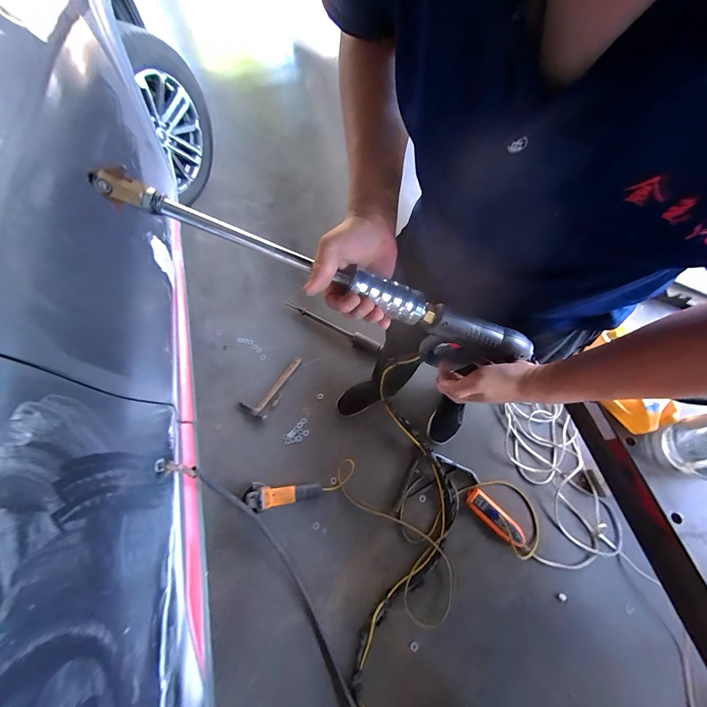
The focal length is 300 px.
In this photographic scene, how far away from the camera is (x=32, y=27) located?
2.480 ft

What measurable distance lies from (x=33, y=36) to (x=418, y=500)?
174.6 cm

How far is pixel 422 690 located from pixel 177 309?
1.386 m

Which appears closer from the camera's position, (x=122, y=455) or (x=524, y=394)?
(x=524, y=394)

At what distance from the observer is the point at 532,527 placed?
1.078 m

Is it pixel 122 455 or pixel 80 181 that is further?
pixel 80 181

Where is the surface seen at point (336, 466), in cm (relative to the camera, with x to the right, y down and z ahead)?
(-6.4, 43.8, 116.4)

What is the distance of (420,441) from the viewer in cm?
115.8

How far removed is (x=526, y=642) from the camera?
3.192 feet

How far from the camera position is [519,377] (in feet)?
1.273

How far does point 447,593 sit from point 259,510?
0.700 meters

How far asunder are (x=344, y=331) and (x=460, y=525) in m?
0.885

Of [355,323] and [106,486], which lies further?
[355,323]

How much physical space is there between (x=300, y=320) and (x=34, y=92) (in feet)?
3.214

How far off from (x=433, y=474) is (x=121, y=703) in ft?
3.131

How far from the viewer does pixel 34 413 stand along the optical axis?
1.334ft

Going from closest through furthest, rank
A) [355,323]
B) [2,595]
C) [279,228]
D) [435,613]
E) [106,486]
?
[2,595]
[106,486]
[435,613]
[355,323]
[279,228]

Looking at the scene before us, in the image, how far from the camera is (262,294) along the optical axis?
1.455m

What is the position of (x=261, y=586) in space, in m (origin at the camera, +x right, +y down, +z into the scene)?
(-0.315, 0.800, 1.028)

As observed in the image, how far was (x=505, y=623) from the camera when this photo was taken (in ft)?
3.240

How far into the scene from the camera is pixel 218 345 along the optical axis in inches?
53.20

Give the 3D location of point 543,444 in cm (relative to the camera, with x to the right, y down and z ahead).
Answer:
(75.5, 36.0, 119.4)

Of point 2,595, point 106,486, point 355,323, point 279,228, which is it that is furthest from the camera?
point 279,228
